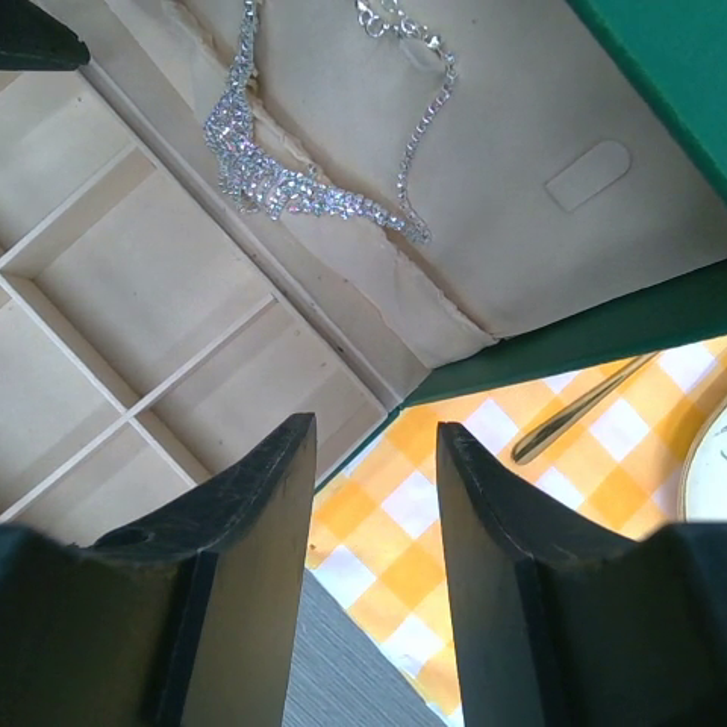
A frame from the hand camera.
Input: Tell me if the orange checkered cloth at [612, 468] is on the right or left side of the gripper as shown in the photo.
1: left 2: right
Output: 2: right
Input: Assess: does a 3 centimeters forward motion of the gripper leave the fingertips short of the orange checkered cloth at [612, 468]?
1: Yes 2: No
Output: 1: Yes
